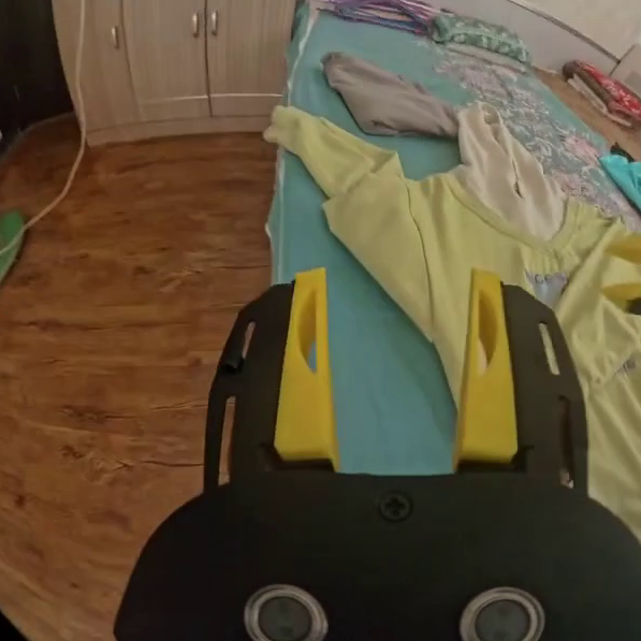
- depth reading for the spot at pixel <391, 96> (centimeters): 53
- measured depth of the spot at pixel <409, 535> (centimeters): 5
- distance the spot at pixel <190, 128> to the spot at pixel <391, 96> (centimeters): 131
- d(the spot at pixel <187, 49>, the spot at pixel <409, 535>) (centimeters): 166
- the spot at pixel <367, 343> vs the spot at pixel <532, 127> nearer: spot at pixel <367, 343>
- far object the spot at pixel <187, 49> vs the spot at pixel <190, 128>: spot at pixel <190, 128>
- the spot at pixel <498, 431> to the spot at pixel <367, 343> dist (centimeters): 27
